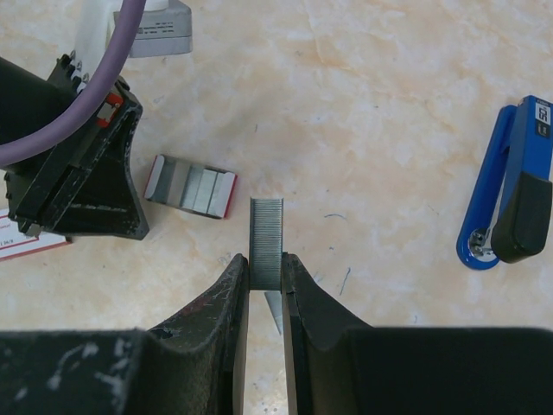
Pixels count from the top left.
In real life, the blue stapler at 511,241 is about 14.5 centimeters long.
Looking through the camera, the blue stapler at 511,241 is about 26.0 centimeters away.
